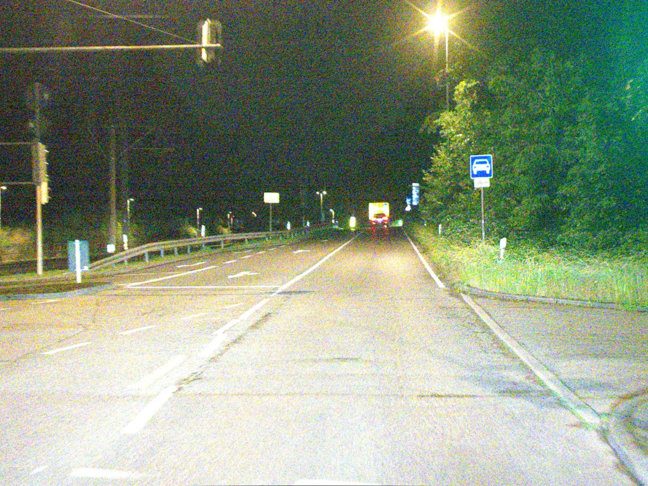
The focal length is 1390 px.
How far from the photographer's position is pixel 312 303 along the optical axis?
88.8 feet

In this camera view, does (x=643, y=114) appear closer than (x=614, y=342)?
No

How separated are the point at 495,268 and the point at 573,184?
22.6ft

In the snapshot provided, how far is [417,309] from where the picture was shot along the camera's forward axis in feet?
81.6

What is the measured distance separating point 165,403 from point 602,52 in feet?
90.0

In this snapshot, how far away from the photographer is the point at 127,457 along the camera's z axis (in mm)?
9084

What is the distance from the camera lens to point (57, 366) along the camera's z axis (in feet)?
49.0

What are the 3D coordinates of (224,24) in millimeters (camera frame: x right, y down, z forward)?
(-2162, -4704, 30046)

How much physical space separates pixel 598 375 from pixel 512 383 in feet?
3.36

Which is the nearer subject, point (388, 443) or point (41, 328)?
point (388, 443)

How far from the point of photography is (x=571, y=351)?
653 inches

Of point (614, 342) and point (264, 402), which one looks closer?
point (264, 402)

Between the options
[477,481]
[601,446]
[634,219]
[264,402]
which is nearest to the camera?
[477,481]

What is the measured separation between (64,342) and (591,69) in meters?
19.3

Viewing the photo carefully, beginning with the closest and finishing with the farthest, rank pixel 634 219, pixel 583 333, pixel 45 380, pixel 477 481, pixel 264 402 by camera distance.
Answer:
pixel 477 481, pixel 264 402, pixel 45 380, pixel 583 333, pixel 634 219

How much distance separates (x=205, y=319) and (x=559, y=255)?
36.1 feet

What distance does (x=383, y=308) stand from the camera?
2531 cm

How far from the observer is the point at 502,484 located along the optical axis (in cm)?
840

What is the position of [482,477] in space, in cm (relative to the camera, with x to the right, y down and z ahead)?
(100, 146, 873)

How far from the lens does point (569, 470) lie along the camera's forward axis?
897cm

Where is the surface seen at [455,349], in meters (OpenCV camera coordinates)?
(1.63, 1.31, 17.18)

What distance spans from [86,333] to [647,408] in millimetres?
10138

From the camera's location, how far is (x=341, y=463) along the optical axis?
8950 millimetres
